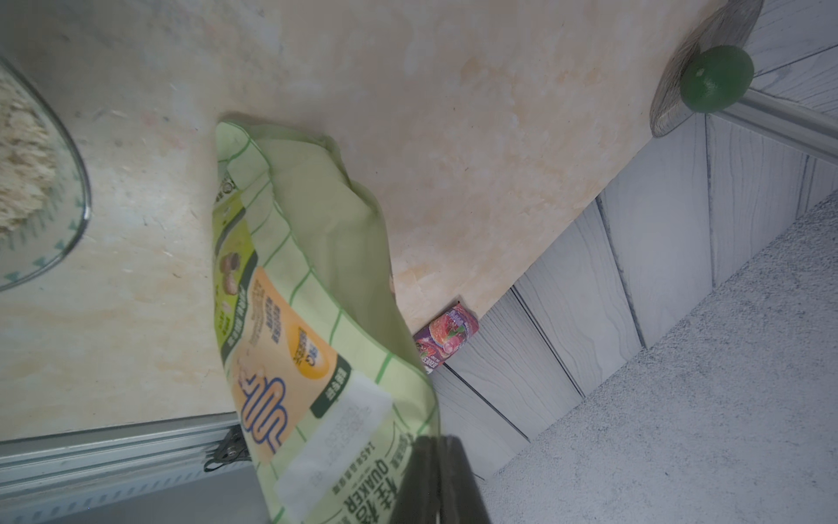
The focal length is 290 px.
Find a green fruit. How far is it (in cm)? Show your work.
Location: (717, 77)
Endpoints: (703, 52), (730, 105)
Size in the image = sqrt((730 - 703)**2 + (105 - 52)**2) = 59 px
Real size ~ 6.9 cm
Distance = focal length * real size / size in the image = 290 * 6.9 / 59 = 33.9 cm
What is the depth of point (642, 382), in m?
0.511
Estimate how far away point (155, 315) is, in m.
0.221
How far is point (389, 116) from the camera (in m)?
0.219
